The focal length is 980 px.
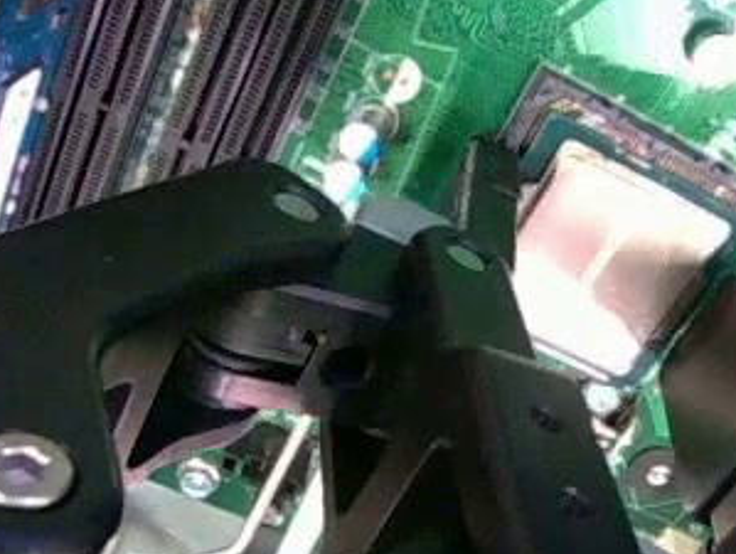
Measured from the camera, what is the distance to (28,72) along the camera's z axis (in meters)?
0.134

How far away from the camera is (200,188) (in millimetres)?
109

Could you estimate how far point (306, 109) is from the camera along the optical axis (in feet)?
0.501

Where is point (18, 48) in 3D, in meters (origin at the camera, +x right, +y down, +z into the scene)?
(-0.042, -0.028, 0.130)

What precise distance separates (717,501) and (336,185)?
72mm

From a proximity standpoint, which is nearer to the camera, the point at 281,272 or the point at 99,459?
the point at 99,459

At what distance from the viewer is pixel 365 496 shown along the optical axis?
0.348ft

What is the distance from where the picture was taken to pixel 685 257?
14.9 centimetres

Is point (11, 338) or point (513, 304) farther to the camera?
point (513, 304)

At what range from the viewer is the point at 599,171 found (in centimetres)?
14.7

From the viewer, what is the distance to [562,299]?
156 millimetres

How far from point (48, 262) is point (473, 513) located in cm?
4.3

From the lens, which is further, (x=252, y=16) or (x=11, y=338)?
(x=252, y=16)

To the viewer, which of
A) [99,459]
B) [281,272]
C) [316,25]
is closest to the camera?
[99,459]

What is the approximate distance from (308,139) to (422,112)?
1.8cm

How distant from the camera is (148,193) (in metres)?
0.105

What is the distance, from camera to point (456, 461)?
8.7 cm

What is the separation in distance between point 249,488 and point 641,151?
99 millimetres

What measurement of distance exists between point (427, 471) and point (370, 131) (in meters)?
0.067

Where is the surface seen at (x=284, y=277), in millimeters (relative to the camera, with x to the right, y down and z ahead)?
(-9, 0, 109)

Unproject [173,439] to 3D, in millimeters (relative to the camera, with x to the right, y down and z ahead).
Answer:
(-21, 18, 114)

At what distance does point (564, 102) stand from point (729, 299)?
0.130 ft

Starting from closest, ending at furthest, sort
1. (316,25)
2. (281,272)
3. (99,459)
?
(99,459)
(281,272)
(316,25)
